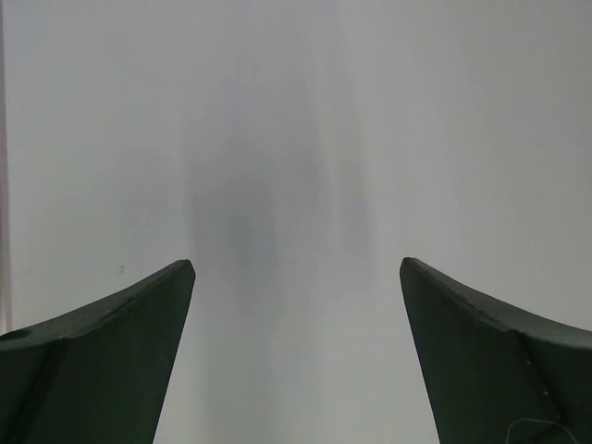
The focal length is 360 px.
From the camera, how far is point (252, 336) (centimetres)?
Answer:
30.1 cm
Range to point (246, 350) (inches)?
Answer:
11.8 in
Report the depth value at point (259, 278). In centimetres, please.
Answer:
30.4 cm
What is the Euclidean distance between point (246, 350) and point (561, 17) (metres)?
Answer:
0.386 m
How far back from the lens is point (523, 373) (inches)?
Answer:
2.8 in
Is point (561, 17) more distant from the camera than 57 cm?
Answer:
no
